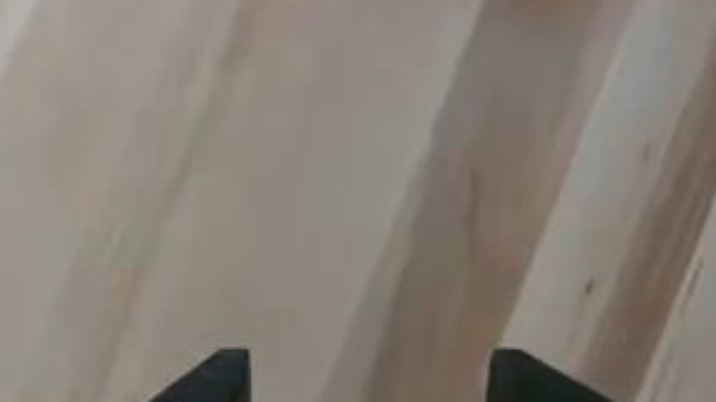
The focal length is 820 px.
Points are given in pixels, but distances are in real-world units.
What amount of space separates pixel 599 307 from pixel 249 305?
0.107 meters

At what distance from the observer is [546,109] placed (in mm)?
260

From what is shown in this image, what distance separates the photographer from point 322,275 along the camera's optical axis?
253 millimetres

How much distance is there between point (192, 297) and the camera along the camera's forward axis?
0.826ft

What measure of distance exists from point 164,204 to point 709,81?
0.174 meters

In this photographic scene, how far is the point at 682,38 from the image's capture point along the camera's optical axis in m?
0.263

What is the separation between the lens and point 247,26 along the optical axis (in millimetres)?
263

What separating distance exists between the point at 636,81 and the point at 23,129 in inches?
7.68

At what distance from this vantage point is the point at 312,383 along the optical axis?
0.249 meters

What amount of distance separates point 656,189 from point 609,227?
19 millimetres

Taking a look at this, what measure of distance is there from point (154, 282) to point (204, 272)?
0.053ft

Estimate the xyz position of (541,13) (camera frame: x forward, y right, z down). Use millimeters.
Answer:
(263, 57, -59)

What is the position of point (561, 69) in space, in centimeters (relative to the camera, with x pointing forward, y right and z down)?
(26.1, 6.3, -4.1)

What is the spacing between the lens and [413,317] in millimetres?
251

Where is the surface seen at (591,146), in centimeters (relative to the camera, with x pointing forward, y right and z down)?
(25.8, 7.2, -1.6)

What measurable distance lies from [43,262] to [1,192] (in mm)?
27

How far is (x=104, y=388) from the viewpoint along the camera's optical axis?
0.813ft

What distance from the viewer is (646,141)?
25.8cm
